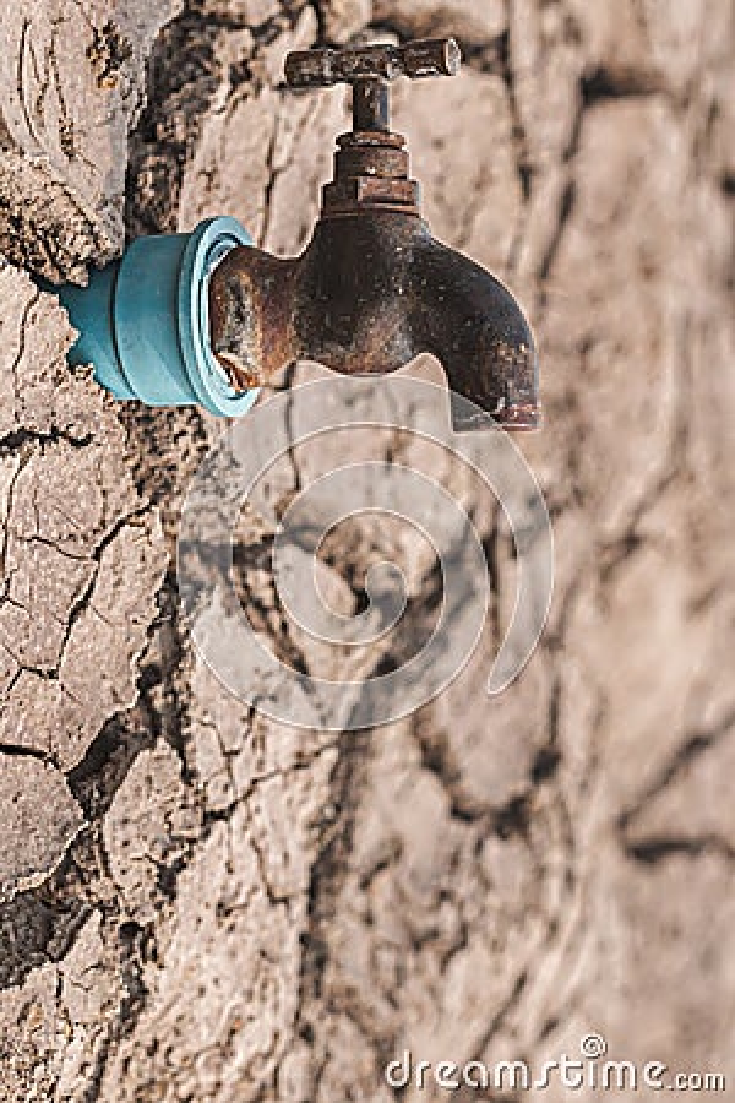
Which is closer: point x=496, y=104, the faucet handle at x=373, y=62?
Answer:
faucet handle at x=373, y=62
I need the actual distance from the faucet spout at x=476, y=341 to the blue rubber connector at x=158, y=322, not the on-screen one. Give it in metres. Number only.
Answer:
0.067
Distance of the faucet handle at x=373, y=62 relative to point x=6, y=677, in metres? Number only.
Answer:
0.145
What's the distance to the blue rubber connector at x=158, y=322 from the camera position, in metres? Number only.
Answer:
0.520
How do point x=6, y=677 and point x=385, y=435 compare, which is closer to the camera?
Answer:
point x=6, y=677
